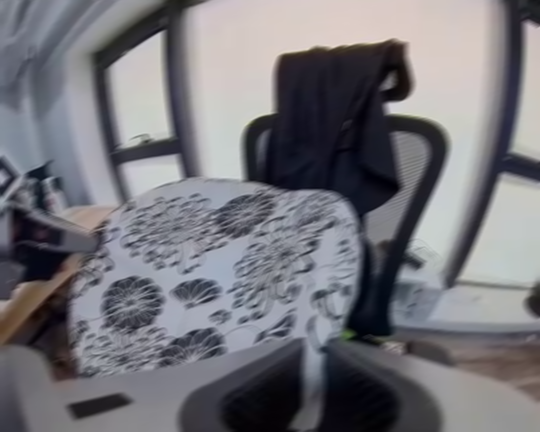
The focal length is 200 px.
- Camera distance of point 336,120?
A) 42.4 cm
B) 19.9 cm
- A
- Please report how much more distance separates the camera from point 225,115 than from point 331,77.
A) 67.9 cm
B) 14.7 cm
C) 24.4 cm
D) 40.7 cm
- A
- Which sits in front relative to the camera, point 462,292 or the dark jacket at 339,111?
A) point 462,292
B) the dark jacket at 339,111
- B
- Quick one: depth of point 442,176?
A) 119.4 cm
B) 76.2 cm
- B
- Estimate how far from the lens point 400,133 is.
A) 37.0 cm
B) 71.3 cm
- A
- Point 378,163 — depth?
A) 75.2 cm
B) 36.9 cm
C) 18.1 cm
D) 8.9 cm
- B
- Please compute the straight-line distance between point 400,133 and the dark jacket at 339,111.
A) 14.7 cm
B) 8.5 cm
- A
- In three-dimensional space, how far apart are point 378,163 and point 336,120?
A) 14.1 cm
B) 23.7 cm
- A
